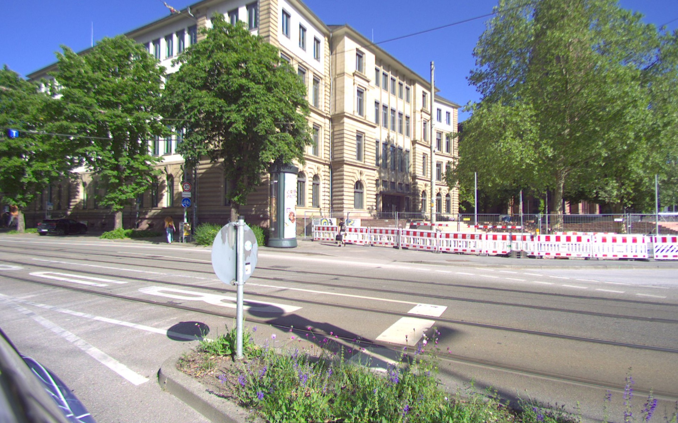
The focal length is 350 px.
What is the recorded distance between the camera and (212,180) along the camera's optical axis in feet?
95.3

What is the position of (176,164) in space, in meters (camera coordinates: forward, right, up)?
(31.94, -14.29, 4.06)

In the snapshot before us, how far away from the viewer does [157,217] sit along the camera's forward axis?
3252cm

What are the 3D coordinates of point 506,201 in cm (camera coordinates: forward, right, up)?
(6895, 3377, 167)

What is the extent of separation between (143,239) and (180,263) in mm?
17234

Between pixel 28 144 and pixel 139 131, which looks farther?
pixel 28 144

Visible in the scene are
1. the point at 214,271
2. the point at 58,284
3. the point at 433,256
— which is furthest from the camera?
the point at 433,256

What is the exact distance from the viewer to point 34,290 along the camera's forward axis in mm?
7443

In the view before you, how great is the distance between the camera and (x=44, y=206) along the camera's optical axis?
1713 inches

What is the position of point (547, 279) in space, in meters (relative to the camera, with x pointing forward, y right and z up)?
(9.31, 5.64, -1.78)

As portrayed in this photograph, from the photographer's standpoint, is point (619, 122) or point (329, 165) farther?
point (329, 165)

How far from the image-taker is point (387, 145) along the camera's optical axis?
4092 centimetres

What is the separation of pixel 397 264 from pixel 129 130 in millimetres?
23723

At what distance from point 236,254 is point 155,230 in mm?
20210

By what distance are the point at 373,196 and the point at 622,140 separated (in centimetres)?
2068

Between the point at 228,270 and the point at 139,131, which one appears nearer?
the point at 228,270

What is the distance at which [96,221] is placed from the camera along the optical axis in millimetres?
37533

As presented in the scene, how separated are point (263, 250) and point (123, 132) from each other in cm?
1351

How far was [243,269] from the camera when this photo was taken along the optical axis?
10.7 m

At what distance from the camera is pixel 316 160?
32203 millimetres

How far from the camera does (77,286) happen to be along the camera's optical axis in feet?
25.9

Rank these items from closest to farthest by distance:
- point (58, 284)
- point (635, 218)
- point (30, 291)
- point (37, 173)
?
point (30, 291)
point (58, 284)
point (37, 173)
point (635, 218)

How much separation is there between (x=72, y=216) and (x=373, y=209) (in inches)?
1333
